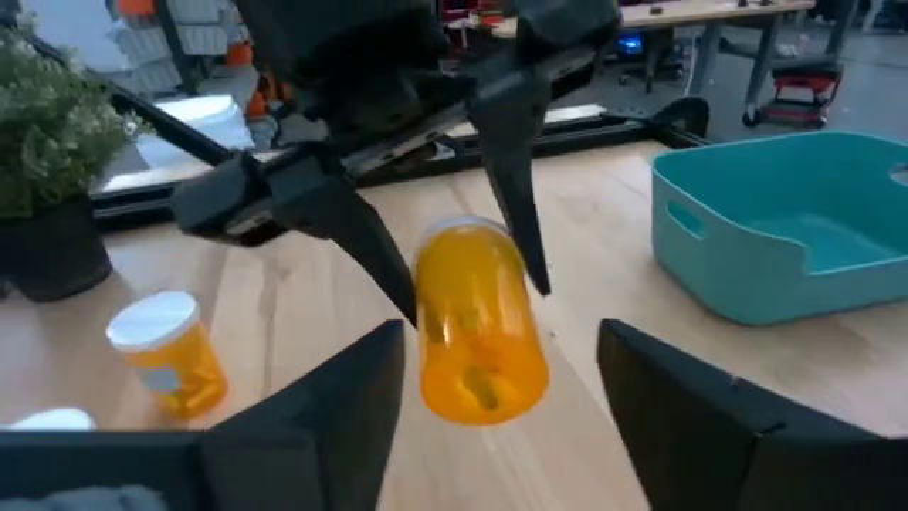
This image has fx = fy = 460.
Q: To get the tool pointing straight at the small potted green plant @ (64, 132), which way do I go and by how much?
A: left 28.5 cm, then up 2.6 cm
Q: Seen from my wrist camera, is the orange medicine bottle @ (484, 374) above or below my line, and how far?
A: down 2.3 cm
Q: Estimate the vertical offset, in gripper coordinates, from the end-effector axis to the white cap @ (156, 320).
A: down 6.5 cm
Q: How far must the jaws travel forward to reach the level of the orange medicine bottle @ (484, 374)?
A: 1.7 cm
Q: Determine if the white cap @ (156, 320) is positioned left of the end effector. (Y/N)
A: Y
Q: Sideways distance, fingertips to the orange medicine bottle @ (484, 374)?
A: left 0.3 cm
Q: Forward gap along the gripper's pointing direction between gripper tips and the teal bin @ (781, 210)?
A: 30.7 cm
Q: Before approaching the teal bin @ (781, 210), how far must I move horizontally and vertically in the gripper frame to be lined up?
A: right 28.2 cm, then down 5.0 cm
